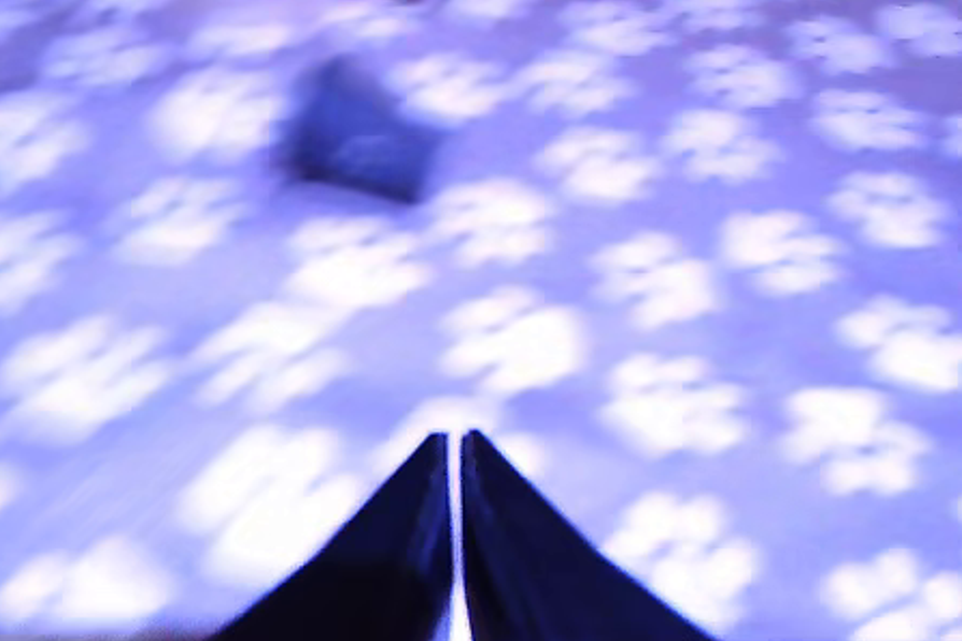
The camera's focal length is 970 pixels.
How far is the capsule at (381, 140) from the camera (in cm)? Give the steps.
True size ≈ 3.9 cm
Edge pixels: (298, 104), (432, 163)
Apparent size = sqrt((432 - 298)^2 + (163 - 104)^2) = 146 px
Distance = focal length * true size / apparent size = 970 * 3.9 / 146 = 25.9 cm
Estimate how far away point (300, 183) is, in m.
0.27
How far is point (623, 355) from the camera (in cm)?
24.8
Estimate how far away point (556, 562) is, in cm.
9.1
